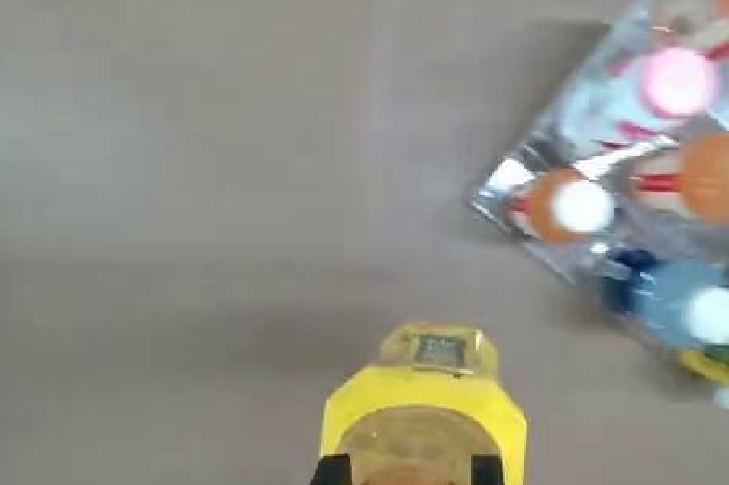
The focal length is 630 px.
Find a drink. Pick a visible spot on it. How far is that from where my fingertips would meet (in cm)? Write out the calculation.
Where the fingertips would meet: at (414, 480), depth ≈ 15.6 cm
Drink: at (721, 178), depth ≈ 39.6 cm
Ahead = object depth - fingertip depth = 39.6 - 15.6 = 24.0 cm
Right of the fingertips ≈ 18.2 cm
Down from the fingertips ≈ -10.8 cm
Distance = √(ahead² + right² + down²) = √(24.0² + 18.2² + (-10.8)²) = 32.0 cm
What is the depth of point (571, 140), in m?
0.513
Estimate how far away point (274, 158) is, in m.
0.643
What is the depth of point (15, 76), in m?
0.629
